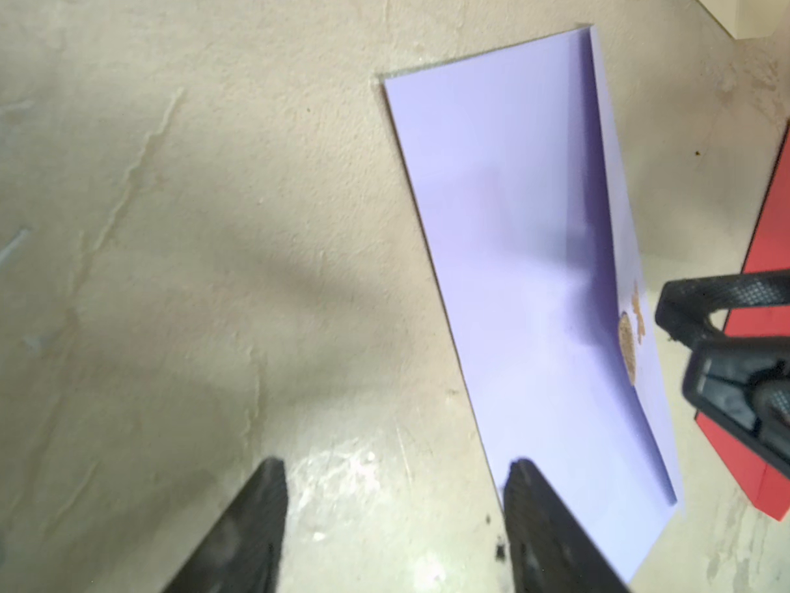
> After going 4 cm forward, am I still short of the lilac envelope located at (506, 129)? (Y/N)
Y
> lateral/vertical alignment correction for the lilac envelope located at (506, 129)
3.6 cm to the right / 5.0 cm up
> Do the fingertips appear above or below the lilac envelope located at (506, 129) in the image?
below
